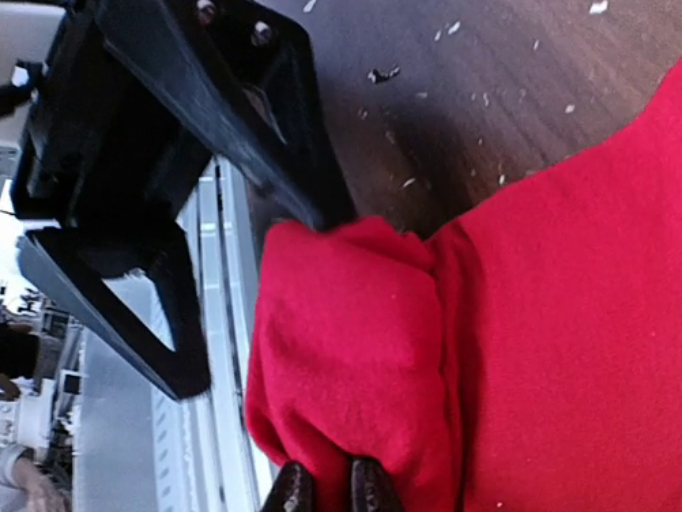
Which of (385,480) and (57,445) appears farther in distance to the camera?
(57,445)

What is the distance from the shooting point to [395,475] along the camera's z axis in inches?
3.17

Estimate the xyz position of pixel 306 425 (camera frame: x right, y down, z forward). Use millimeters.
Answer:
(-6, 33, 87)

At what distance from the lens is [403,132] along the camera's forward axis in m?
0.14

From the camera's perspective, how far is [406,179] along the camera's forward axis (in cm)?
13.3

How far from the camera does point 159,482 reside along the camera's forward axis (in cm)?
23.0

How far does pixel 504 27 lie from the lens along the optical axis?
11.1cm

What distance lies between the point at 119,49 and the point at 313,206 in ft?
0.20

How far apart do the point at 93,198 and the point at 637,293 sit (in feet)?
0.52

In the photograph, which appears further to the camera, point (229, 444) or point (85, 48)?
point (229, 444)

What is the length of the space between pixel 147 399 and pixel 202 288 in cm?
10.0

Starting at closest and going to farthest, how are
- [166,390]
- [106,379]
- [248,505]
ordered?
[166,390]
[248,505]
[106,379]

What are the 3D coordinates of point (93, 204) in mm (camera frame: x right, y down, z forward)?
(-87, -17, 146)

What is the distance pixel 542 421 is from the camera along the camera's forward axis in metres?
0.08

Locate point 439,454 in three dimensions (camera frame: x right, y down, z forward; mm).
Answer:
(19, 38, 82)

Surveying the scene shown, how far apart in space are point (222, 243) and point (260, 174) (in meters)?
0.15

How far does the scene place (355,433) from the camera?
0.272ft

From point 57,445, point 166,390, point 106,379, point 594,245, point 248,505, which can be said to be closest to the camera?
point 594,245

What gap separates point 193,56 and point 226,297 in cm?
14.7

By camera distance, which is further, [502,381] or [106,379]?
[106,379]

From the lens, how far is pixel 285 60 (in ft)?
0.40

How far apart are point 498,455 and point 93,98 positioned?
134 mm

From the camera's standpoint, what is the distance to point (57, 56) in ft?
0.34
